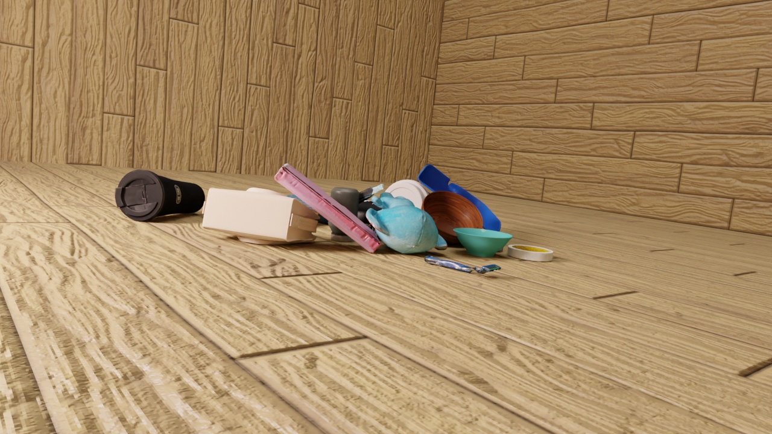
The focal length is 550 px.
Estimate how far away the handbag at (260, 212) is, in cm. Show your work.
Opposite edges: (203, 210), (318, 224)
Real size ≈ 22.5 cm
Size in the image = √((318 − 203)² + (224 − 210)²) = 116 px
Distance = focal length × real size / size in the image = 550 × 22.5 / 116 = 106.7 cm
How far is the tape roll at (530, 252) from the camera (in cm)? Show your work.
Opposite edges: (507, 250), (553, 256)
Real size ≈ 9.8 cm
Size in the image = √((553 − 507)² + (256 − 250)²) = 46 px
Distance = focal length × real size / size in the image = 550 × 9.8 / 46 = 117.2 cm
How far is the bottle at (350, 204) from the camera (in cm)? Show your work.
Opposite edges: (345, 187), (341, 241)
Real size ≈ 11.3 cm
Size in the image = √((345 − 341)² + (241 − 187)²) = 54 px
Distance = focal length × real size / size in the image = 550 × 11.3 / 54 = 115.1 cm
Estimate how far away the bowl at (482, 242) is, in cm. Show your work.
Opposite edges: (453, 231), (512, 236)
Real size ≈ 12.1 cm
Size in the image = √((512 − 453)² + (236 − 231)²) = 59 px
Distance = focal length × real size / size in the image = 550 × 12.1 / 59 = 112.8 cm
